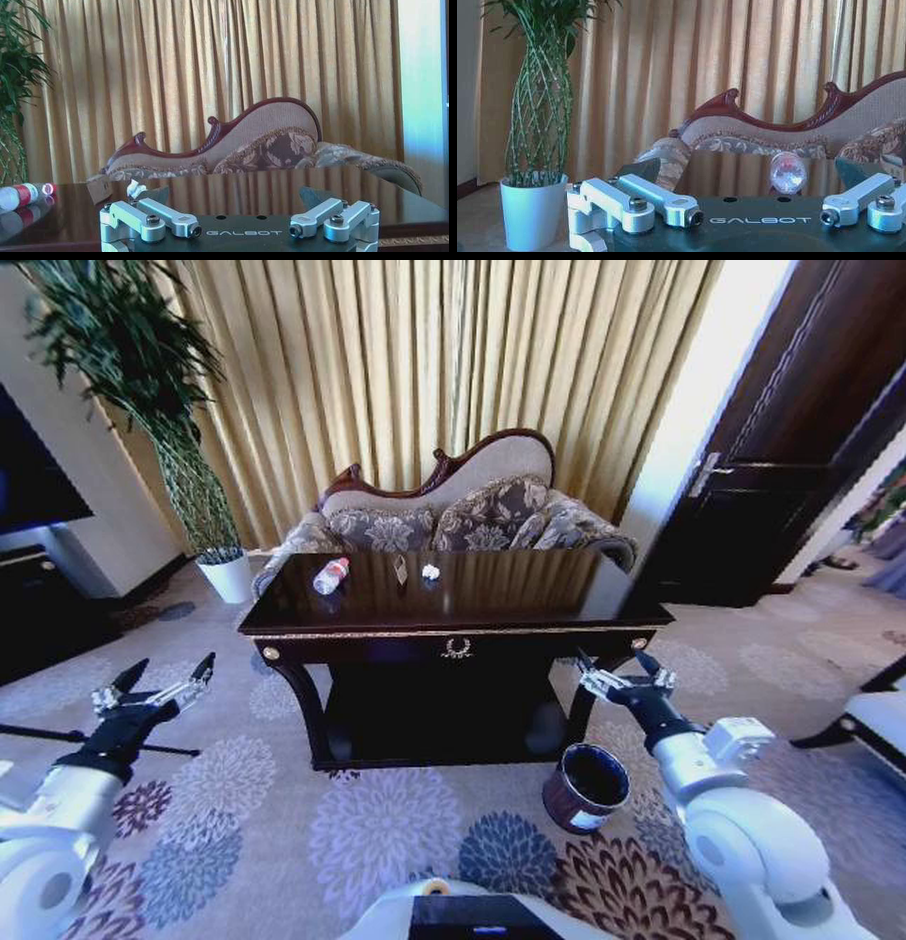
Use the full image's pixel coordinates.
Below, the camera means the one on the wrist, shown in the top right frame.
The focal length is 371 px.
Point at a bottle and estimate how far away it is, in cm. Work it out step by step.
Position in the image: (787, 170)
Opposite edges: (770, 173), (807, 173)
Apparent size = 807 − 770 = 37 px
Physical size ≈ 6.4 cm
Depth = focal length × physical size / apparent size = 371 × 6.4 / 37 = 64.2 cm
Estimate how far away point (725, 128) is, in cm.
201.2
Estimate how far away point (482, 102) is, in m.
2.610
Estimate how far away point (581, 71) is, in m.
2.627
